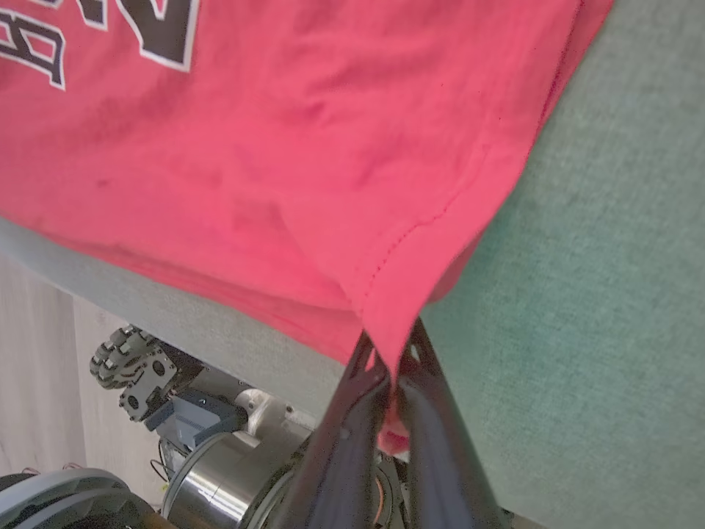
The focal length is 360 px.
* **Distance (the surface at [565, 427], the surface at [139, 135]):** 232 mm.
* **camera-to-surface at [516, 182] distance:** 123 mm.
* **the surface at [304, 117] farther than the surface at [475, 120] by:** 28 mm.
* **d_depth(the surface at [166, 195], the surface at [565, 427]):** 40 mm.
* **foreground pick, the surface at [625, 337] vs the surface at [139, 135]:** The surface at [625, 337].
